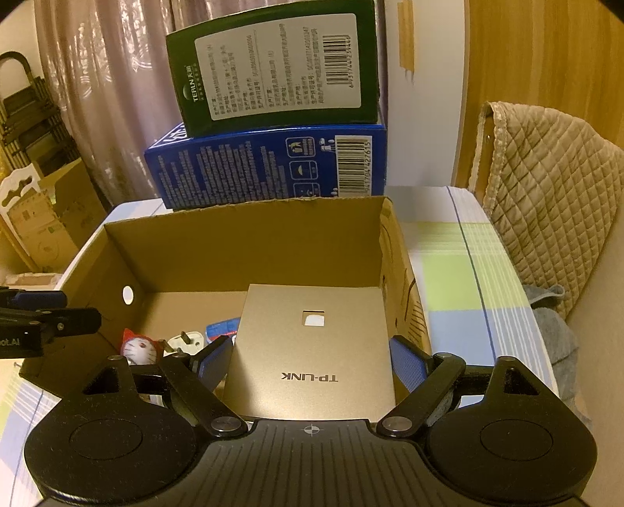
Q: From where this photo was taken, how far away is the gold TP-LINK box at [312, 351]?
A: approx. 13.7 centimetres
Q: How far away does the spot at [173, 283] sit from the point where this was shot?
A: approx. 36.3 centimetres
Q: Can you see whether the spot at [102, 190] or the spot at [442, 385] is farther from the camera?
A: the spot at [102, 190]
